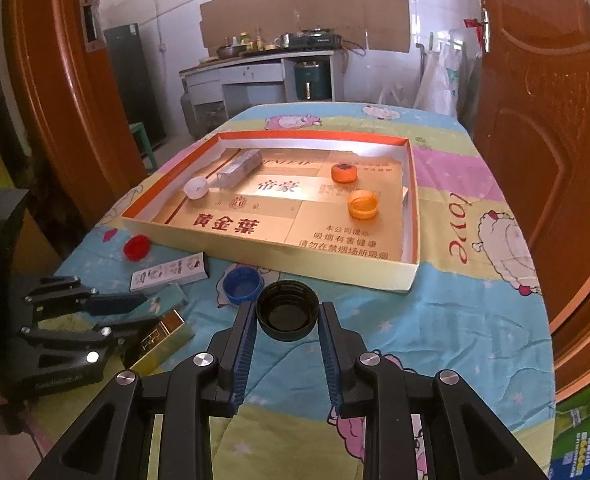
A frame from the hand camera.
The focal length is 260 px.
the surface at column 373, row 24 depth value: 1.405 metres
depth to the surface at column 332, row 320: 0.104 metres
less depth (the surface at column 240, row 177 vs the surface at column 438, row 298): the surface at column 438, row 298
